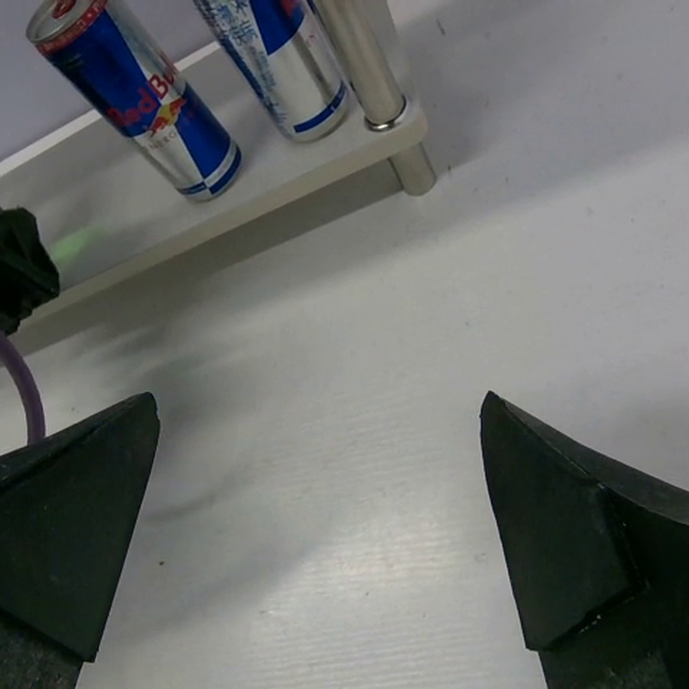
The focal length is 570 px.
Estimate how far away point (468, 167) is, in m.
0.383
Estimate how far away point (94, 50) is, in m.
0.290
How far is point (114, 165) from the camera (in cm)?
46.4
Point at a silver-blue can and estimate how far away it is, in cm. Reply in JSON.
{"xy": [274, 39], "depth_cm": 30.7}
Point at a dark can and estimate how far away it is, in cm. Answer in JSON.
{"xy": [92, 39], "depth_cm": 28.7}
